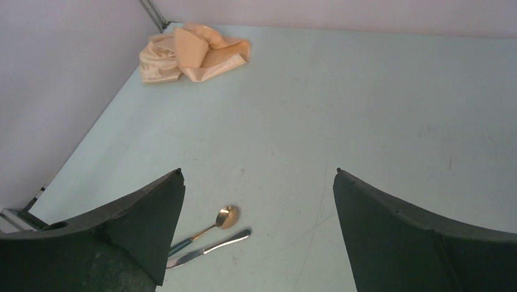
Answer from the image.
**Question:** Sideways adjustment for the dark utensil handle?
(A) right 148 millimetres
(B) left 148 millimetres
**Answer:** (B)

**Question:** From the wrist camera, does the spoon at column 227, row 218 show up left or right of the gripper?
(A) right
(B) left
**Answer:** (B)

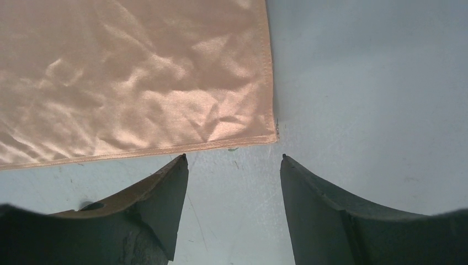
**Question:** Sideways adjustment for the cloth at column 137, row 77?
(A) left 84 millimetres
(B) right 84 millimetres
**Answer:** (A)

